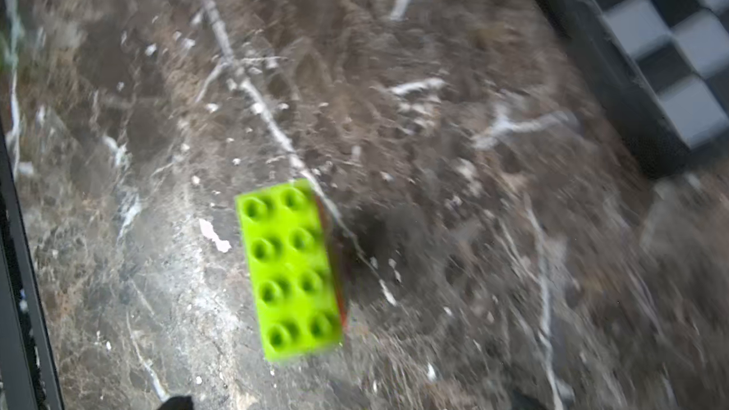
Is the lime lego brick seen at <293, 281> less than 10 millimeters wide? Answer yes or no. Answer: no
If the chequered board seen at <712, 17> is the reference, is the lime lego brick seen at <293, 281> farther from the camera or closer? Answer: closer
Compared to the chequered board seen at <712, 17>, does the lime lego brick seen at <293, 281> lie to the left or the right in this wrist-camera image? Answer: left
